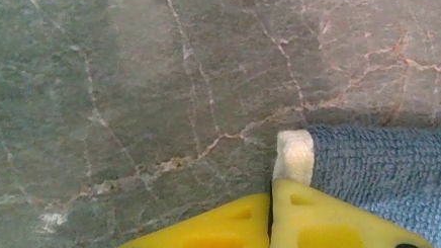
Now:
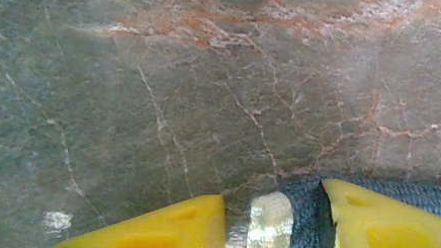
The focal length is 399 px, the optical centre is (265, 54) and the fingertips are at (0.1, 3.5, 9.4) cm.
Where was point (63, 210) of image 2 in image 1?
[86, 141]
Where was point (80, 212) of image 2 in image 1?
[103, 143]
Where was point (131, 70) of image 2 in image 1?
out of view
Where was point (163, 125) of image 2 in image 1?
[189, 53]
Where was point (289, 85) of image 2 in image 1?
[317, 14]
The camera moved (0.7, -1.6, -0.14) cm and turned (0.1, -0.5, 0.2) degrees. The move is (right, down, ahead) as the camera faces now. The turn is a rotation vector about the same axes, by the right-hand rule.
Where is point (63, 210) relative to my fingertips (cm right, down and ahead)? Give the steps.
Match in image 1: (86, 141)
Lens distortion: small
Corrected for the turn = (86, 141) rotated by (-0.1, 0.5, -0.2) degrees = (90, 142)
Parallax in y = 142 − 210 = -68 px
Pixels from centre = 142 − 54 = 88 px
Depth = (focal length × move down − pixels from centre × move ahead) / parallax = (399 × (-1.6) − 88 × (-0.14)) / (-68) = (-638.4 − (-12.32)) / (-68) = -626.08 / (-68) = 9.2 cm
Right of the camera = (x − centre x) × depth / focal length = (63 − 265) × 9.2 / 399 = -4.7 cm
Down from the camera = (y − centre y) × depth / focal length = (210 − 54) × 9.2 / 399 = 3.6 cm
From the fingertips = (right, down, depth) − fingertips = (-4.7, 3.6, 9.2) − (0.1, 3.5, 9.4) = (-4.8, 0.1, -0.2) cm
Would closing now pinch that exact spot? maybe
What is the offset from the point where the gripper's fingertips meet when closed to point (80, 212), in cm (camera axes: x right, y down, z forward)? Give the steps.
Match in image 1: (103, 143)
Lens distortion: small
Corrected for the turn = (103, 143) rotated by (-0.1, 0.5, -0.2) degrees = (107, 144)
Parallax in y = 144 − 212 = -68 px
Pixels from centre = 144 − 54 = 90 px
Depth = (focal length × move down − pixels from centre × move ahead) / parallax = (399 × (-1.6) − 90 × (-0.14)) / (-68) = (-638.4 − (-12.6)) / (-68) = -625.8 / (-68) = 9.2 cm
Right of the camera = (x − centre x) × depth / focal length = (80 − 265) × 9.2 / 399 = -4.3 cm
Down from the camera = (y − centre y) × depth / focal length = (212 − 54) × 9.2 / 399 = 3.6 cm
From the fingertips = (right, down, depth) − fingertips = (-4.3, 3.6, 9.2) − (0.1, 3.5, 9.4) = (-4.4, 0.1, -0.2) cm
Would closing now pinch that exact spot? maybe
